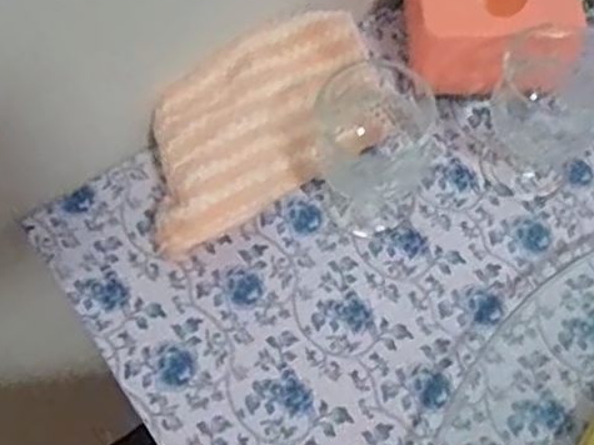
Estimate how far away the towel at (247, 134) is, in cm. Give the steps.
Edges: (350, 14), (160, 252)
Real size ≈ 19.8 cm
Size in the image = sqrt((350 - 160)^2 + (252 - 14)^2) = 305 px
Focal length ≈ 780 px
Depth = focal length * real size / size in the image = 780 * 19.8 / 305 = 50.6 cm
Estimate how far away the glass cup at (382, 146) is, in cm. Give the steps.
Edges: (373, 56), (373, 235)
Real size ≈ 11.0 cm
Size in the image = 235 - 56 = 179 px
Depth = focal length * real size / size in the image = 780 * 11.0 / 179 = 47.9 cm
